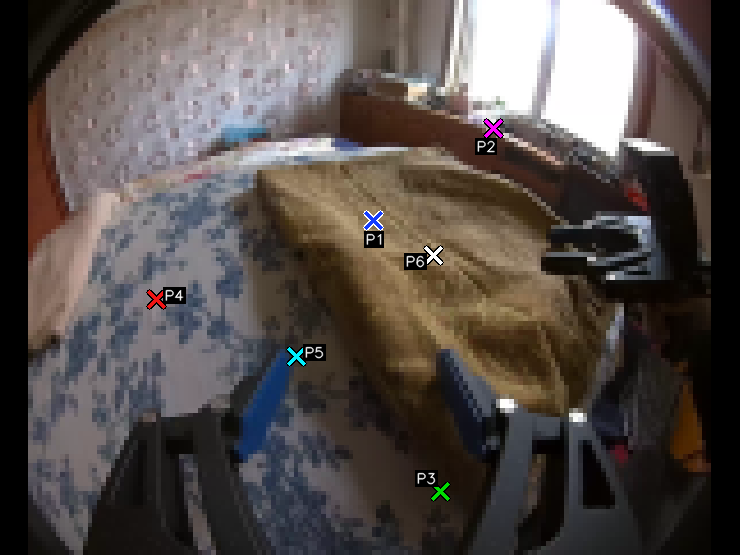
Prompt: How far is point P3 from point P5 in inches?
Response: 4.0 inches

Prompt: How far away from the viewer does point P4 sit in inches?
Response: 5.9 inches

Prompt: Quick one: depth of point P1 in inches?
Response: 8.8 inches

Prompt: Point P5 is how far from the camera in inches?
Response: 5.4 inches

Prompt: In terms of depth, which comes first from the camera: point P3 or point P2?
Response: point P3

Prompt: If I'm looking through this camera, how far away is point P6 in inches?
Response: 7.4 inches

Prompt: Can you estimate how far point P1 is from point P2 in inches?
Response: 54.7 inches

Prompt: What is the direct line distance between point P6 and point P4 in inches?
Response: 8.1 inches

